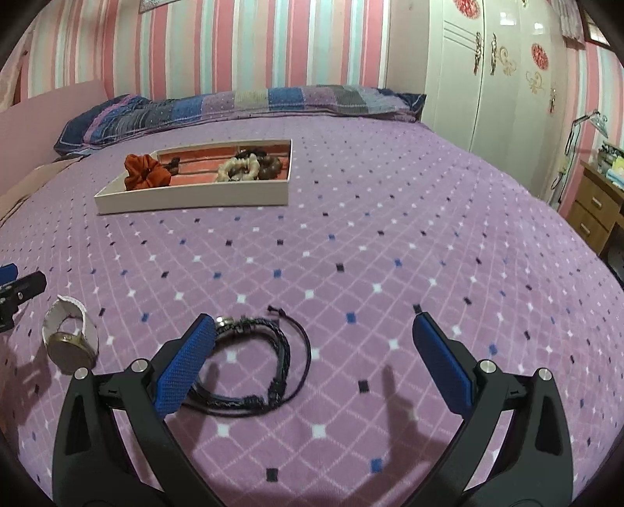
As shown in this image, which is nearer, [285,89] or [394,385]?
[394,385]

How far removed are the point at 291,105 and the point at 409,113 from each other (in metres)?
0.621

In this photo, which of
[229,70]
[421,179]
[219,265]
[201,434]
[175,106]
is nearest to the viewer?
[201,434]

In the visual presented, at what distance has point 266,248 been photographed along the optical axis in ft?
0.767

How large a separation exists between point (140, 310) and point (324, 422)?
0.534ft

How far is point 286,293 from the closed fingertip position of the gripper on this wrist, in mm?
58

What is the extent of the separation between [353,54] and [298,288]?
184.0 centimetres

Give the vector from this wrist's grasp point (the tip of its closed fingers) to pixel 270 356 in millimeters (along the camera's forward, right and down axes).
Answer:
(11, -27, 32)

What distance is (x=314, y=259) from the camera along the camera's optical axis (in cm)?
21.8

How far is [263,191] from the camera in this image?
0.971 feet

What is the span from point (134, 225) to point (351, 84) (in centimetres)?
175.3

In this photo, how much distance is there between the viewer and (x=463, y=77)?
2.967ft

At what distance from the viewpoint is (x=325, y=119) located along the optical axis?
0.942 metres

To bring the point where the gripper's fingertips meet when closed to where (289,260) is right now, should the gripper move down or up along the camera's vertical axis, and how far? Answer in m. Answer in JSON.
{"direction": "up", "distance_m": 0.026}

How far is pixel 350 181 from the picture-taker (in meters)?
0.376

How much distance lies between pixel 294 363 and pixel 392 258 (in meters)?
0.133

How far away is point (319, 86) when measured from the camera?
107.7 centimetres

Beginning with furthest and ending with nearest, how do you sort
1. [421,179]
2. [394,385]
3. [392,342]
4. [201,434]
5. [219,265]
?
[421,179] > [219,265] > [392,342] > [394,385] > [201,434]

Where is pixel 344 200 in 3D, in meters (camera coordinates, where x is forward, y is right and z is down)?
(0.320, 0.045, -0.065)

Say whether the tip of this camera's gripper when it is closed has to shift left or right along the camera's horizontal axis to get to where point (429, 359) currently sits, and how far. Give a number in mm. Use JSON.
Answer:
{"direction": "right", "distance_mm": 50}

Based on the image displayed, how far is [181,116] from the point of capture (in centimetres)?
92.1

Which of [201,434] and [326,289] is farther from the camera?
[326,289]

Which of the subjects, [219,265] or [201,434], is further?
[219,265]

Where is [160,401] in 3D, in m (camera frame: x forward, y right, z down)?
(0.052, -0.047, 0.047)

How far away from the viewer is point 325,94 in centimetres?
102.7

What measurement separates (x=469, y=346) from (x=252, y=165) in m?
0.334

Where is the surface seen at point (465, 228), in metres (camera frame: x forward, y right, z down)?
(0.273, 0.206, -0.027)
